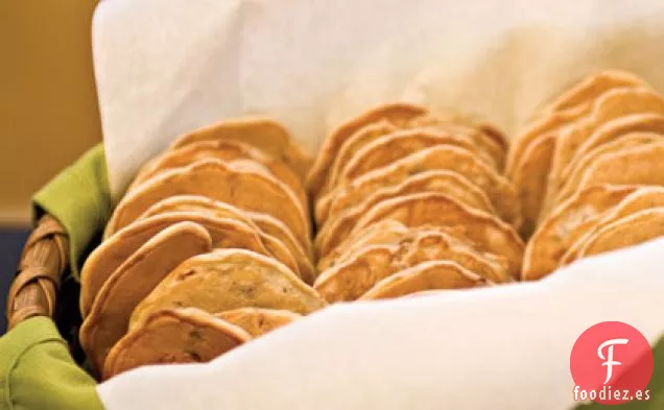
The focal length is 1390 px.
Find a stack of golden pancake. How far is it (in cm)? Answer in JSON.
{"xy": [203, 250], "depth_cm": 53.6}
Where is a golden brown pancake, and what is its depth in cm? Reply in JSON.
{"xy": [151, 228], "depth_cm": 54.8}
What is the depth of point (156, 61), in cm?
62.5
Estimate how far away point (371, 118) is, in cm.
64.6
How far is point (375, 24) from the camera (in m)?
0.659
